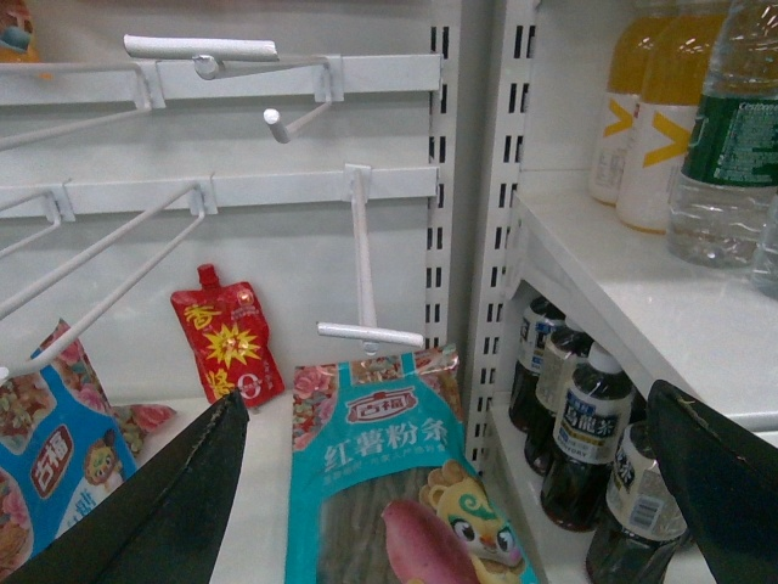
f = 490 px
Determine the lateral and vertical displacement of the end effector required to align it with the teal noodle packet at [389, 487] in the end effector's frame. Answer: Move 0.6 in left and 11.2 in down.
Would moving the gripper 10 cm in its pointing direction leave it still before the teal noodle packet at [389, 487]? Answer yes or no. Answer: Yes.
